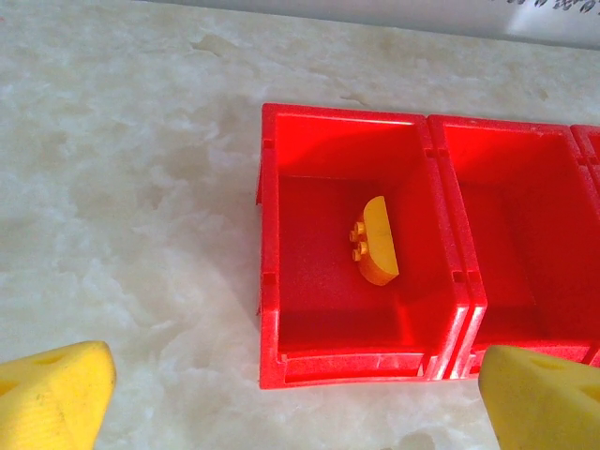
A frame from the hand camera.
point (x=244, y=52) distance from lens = 37.5 cm
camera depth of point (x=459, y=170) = 32.1 cm
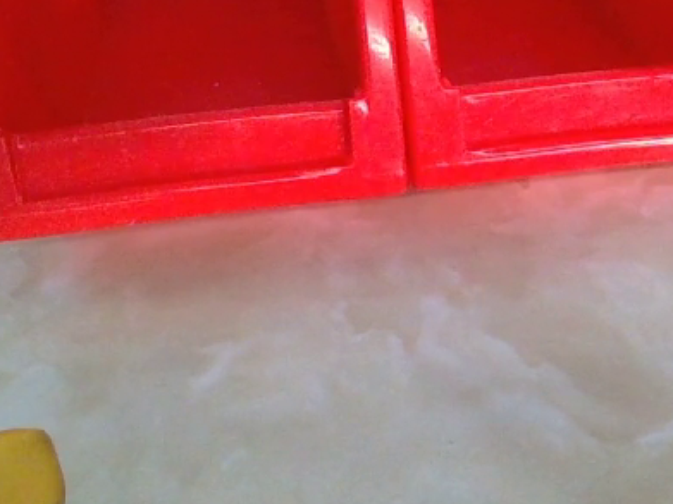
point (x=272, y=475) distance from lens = 16.9 cm
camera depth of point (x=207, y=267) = 21.2 cm
